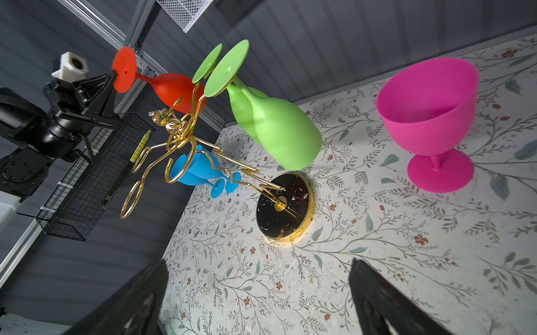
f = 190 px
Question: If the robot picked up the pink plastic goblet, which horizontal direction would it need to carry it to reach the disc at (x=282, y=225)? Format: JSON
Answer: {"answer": "left"}

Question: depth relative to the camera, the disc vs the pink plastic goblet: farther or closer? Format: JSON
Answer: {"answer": "farther"}

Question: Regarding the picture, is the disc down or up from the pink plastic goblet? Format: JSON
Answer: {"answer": "down"}

